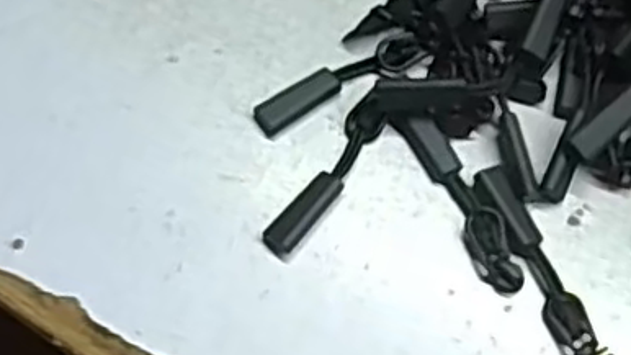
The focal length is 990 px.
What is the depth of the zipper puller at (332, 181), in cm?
26.2
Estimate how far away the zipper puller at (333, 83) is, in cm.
27.1
